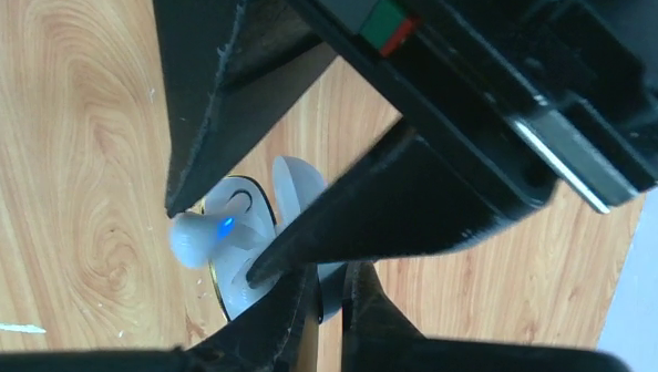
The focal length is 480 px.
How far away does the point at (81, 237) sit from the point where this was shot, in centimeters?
25.3 cm
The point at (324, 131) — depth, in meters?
0.299 m
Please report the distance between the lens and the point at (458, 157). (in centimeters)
6.7 cm
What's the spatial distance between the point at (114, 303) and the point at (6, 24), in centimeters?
15.3 cm
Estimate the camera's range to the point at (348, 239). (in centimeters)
9.2 cm
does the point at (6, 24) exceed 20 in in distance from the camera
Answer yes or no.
no
